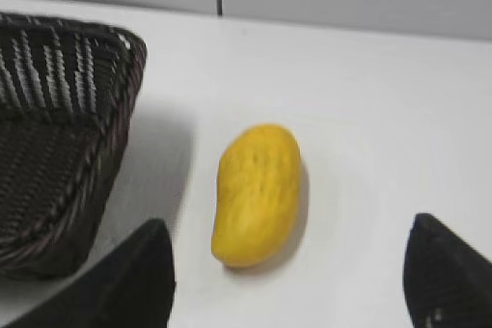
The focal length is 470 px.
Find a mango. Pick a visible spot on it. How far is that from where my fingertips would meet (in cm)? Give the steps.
Where the fingertips would meet: pixel (292, 257), depth ~ 12.1 cm
Mango: pixel (259, 194), depth ~ 31.5 cm
Ahead = object depth - fingertip depth = 31.5 - 12.1 = 19.4 cm
Right of the fingertips ~ -2.4 cm
Down from the fingertips ~ -0.1 cm
Total distance = sqrt(ahead**2 + right**2 + down**2) = sqrt(19.4**2 + (-2.4)**2 + (-0.1)**2) = 19.5 cm
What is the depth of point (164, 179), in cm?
37.6
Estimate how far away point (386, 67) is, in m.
0.471
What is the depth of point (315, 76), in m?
0.458
